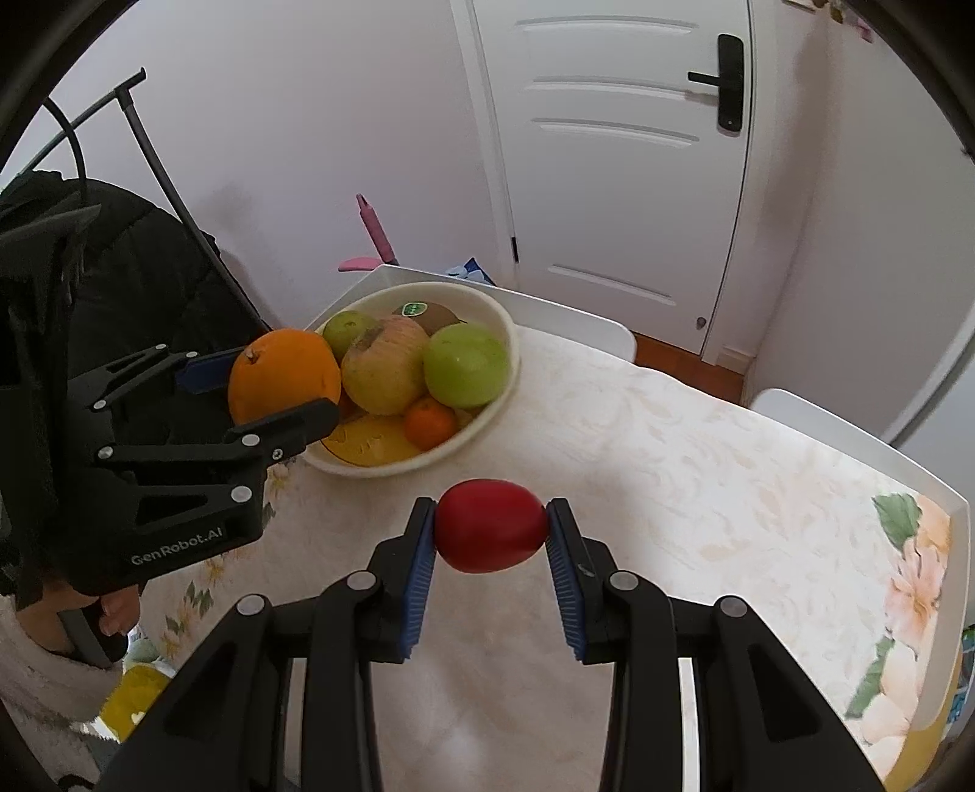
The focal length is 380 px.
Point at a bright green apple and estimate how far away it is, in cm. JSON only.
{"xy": [467, 366], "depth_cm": 21.6}
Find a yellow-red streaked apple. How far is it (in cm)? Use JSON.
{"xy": [384, 366], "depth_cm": 23.2}
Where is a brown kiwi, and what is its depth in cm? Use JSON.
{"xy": [430, 314], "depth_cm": 29.3}
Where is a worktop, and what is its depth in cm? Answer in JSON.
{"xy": [671, 439], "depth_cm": 23.7}
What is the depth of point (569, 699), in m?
0.156
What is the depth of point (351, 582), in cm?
7.2
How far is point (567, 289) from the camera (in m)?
1.339
